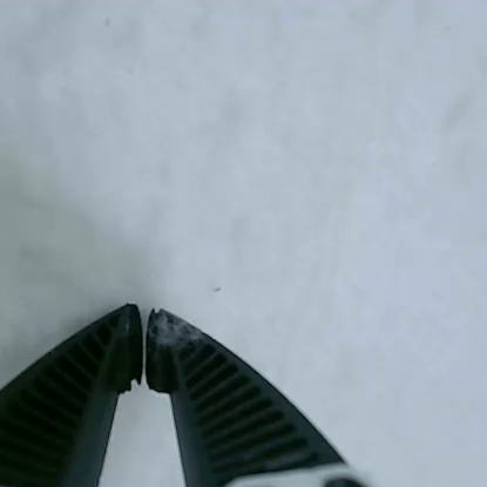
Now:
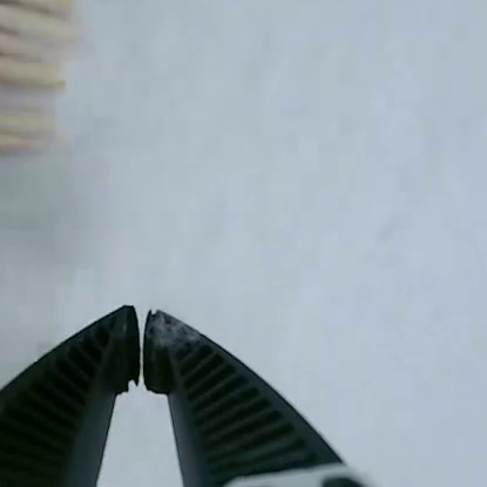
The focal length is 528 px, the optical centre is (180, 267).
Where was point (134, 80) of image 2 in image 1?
out of view
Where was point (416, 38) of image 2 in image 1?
out of view
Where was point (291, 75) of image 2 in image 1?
out of view
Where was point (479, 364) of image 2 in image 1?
out of view
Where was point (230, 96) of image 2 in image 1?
out of view
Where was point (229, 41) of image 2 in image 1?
out of view
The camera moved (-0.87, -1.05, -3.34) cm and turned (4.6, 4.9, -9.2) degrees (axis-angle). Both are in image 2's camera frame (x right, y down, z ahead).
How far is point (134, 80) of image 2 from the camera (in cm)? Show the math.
Same point in image 1: out of view, so can't triangulate
Depth ~ 15.0 cm
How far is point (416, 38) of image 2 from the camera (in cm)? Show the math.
Same point in image 1: out of view, so can't triangulate
Depth ~ 17.2 cm
